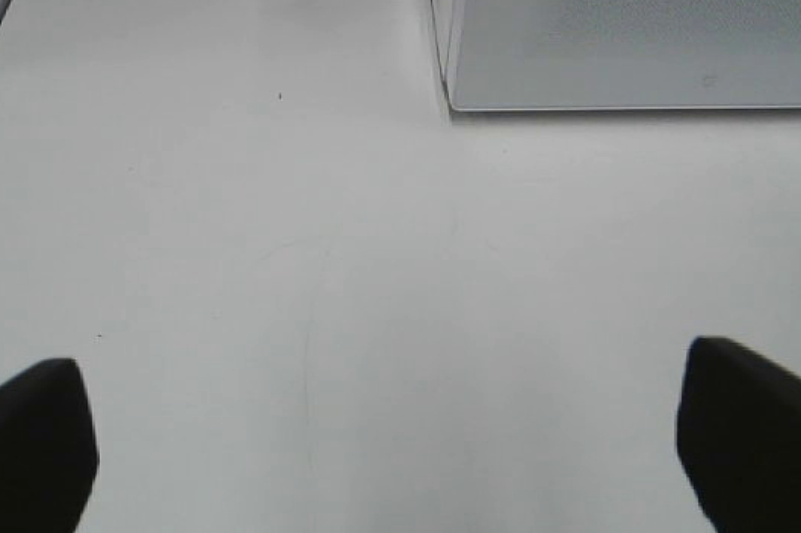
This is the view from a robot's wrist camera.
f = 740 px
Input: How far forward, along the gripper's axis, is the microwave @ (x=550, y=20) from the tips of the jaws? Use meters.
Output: The microwave @ (x=550, y=20): 0.395 m.
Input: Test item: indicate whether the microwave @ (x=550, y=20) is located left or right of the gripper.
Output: Hmm, right.
